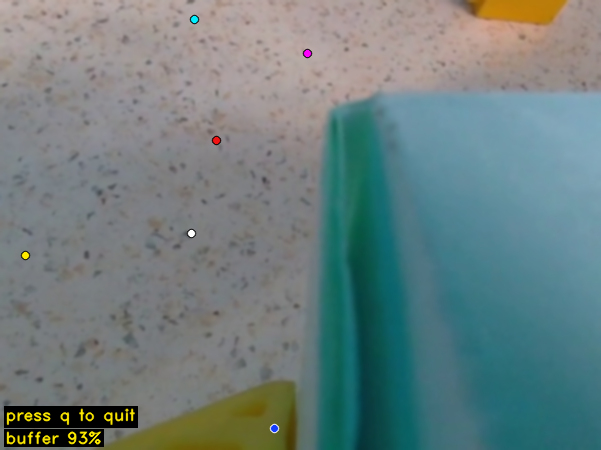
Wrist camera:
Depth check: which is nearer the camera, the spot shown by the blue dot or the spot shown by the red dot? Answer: spot shown by the blue dot
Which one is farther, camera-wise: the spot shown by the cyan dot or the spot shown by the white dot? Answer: spot shown by the cyan dot
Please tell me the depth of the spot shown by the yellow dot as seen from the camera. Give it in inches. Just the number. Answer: 5.6
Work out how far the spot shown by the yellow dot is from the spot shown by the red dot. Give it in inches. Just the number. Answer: 2.6
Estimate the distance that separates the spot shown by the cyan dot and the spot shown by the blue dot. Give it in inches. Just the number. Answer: 6.5
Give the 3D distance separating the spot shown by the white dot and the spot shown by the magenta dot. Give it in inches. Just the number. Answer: 3.4
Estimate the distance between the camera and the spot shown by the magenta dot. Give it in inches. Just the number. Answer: 7.8
